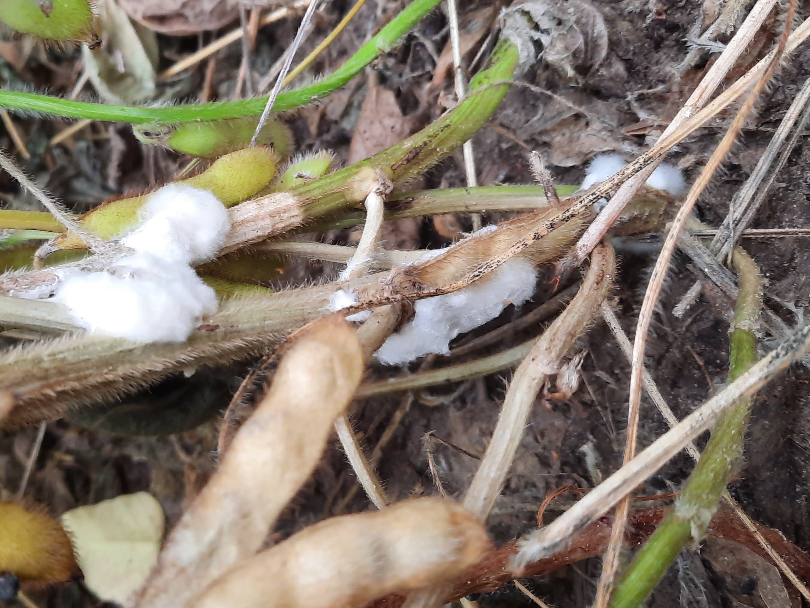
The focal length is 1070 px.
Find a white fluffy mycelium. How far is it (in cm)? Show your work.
Pixel: (153, 272)
Opposite edges: (92, 331), (222, 204)
Size in pixels = √((222 - 92)² + (331 - 204)²) = 182 px
Physical size ≈ 2.4 cm
Distance = focal length · physical size / size in pixels = 1070 · 2.4 / 182 = 14.1 cm
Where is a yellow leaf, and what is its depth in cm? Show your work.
Pixel: (117, 543)
Opposite edges: (99, 597), (132, 493)
Size in pixels = √((132 - 99)² + (597 - 493)²) = 109 px
Physical size ≈ 2.0 cm
Distance = focal length · physical size / size in pixels = 1070 · 2.0 / 109 = 19.6 cm
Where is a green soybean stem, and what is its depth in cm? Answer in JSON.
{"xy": [126, 115], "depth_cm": 16.5}
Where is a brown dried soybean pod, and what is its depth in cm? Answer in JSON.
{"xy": [321, 580], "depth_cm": 11.1}
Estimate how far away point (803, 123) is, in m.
0.156
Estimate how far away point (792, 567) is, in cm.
14.4
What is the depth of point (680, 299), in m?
0.164
